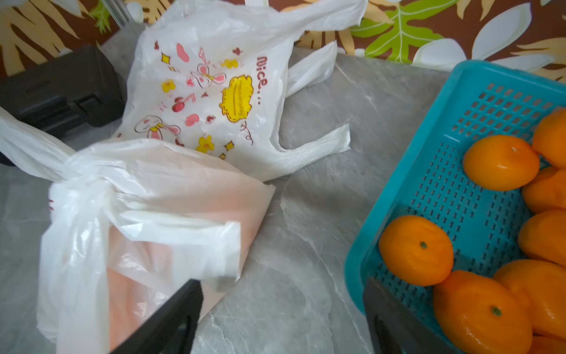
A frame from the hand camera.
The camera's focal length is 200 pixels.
If we moved the teal basket at (492, 100) instead of the camera, which way sideways would it need to go to be horizontally centred in the photo?
[A] right
[B] left

[B]

As seen in the picture, which way should the gripper move horizontally to close the gap between itself and the plastic bag at (211, 81)?
[A] left
[B] right

[A]

To move toward the teal basket at (492, 100), should the gripper go up or down in the image?
[A] down
[B] up

[B]

